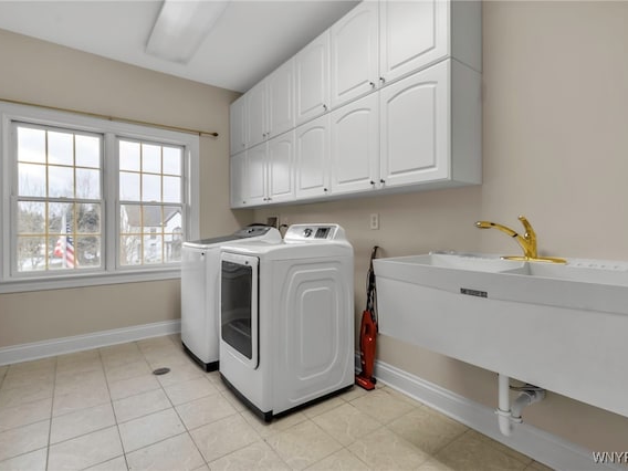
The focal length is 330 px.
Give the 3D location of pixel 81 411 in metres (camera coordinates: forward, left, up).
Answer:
(1.96, 1.42, -1.08)

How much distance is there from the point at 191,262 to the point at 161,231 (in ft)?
3.25

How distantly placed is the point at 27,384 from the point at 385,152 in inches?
116

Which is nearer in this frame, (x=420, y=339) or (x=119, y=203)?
(x=420, y=339)

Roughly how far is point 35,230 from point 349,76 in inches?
117

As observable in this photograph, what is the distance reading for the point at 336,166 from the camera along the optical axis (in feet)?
7.51

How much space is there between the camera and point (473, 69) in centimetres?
179

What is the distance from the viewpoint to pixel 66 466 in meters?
1.51

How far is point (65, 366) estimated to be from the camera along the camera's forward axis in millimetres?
2600

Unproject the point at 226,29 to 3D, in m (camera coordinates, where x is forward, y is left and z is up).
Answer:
(2.61, 0.71, 1.65)

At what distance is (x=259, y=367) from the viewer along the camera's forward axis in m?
1.89

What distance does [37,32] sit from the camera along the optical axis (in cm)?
265

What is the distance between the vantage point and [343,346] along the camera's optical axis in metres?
2.22

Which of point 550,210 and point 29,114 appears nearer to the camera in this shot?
point 550,210

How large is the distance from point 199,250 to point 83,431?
1.32 metres

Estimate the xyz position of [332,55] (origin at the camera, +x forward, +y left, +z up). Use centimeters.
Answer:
(230, -13, 126)

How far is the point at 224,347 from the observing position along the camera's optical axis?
7.45ft

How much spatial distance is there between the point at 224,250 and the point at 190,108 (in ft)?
6.80

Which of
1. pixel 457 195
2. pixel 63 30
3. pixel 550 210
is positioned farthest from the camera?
pixel 63 30

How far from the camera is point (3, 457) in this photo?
1552 millimetres

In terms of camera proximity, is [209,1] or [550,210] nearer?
[550,210]

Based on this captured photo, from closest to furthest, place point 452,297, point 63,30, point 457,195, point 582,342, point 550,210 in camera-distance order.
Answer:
1. point 582,342
2. point 452,297
3. point 550,210
4. point 457,195
5. point 63,30

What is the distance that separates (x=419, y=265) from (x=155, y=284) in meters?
2.88
